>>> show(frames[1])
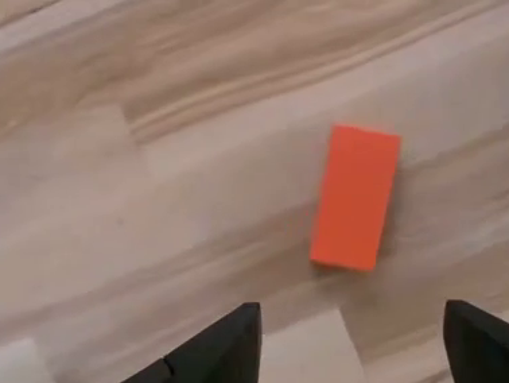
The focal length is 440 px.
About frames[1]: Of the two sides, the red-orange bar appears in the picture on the right.
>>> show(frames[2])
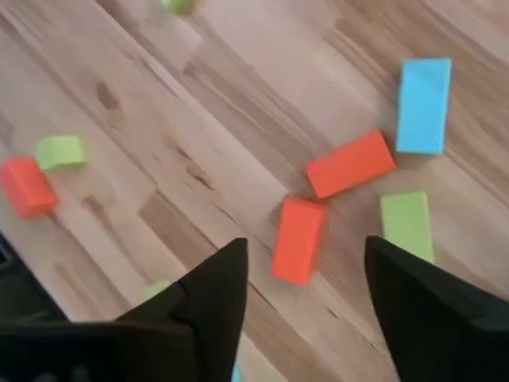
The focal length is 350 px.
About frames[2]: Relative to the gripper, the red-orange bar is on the right.
